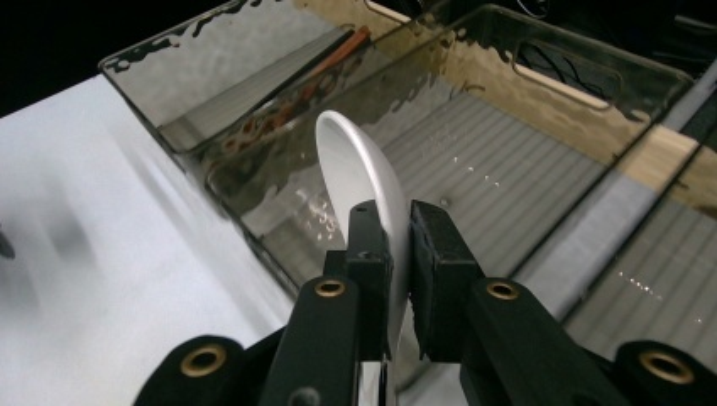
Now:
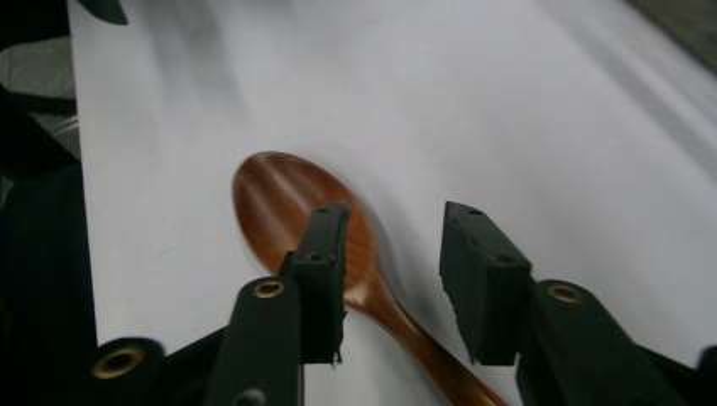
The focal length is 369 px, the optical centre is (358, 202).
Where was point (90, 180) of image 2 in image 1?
out of view
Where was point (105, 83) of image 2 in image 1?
out of view
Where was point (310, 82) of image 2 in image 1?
[47, 379]
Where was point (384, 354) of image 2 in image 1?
out of view
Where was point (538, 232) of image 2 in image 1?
out of view
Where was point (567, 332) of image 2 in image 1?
on the gripper
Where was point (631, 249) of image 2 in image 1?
out of view
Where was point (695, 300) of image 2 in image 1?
out of view
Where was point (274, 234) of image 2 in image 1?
out of view
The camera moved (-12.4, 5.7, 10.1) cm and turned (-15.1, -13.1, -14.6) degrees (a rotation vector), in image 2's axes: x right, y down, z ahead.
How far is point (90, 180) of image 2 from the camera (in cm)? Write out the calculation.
In image 1: out of view, so can't triangulate
Depth ~ 17.9 cm
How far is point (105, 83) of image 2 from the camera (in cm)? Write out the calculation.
In image 1: out of view, so can't triangulate
Depth ~ 20.6 cm
